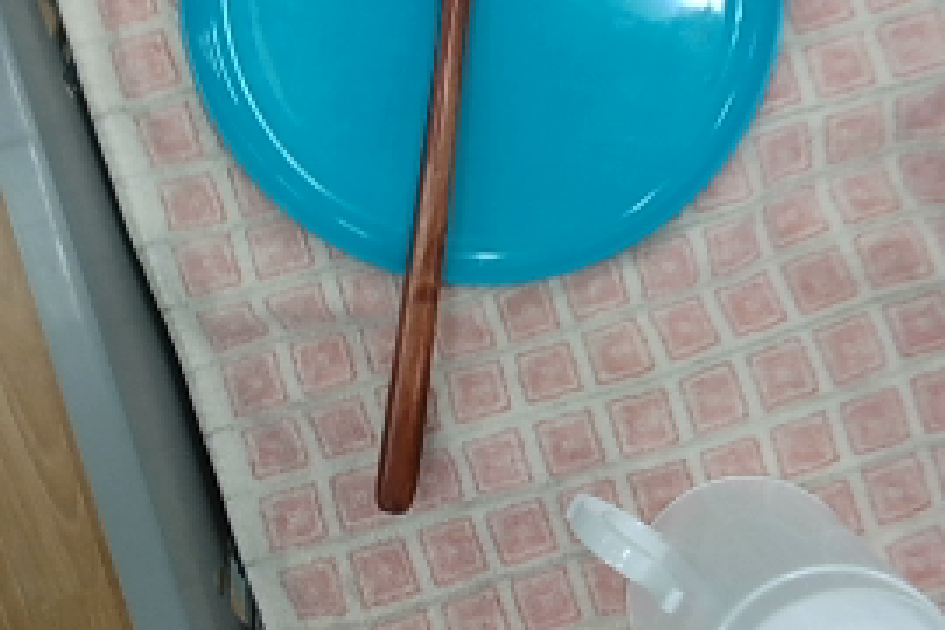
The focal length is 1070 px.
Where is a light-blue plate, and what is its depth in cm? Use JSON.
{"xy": [631, 1], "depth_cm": 31.9}
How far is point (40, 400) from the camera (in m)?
0.418
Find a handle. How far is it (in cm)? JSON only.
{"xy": [610, 533], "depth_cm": 28.3}
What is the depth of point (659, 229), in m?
0.325
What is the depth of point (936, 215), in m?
0.328
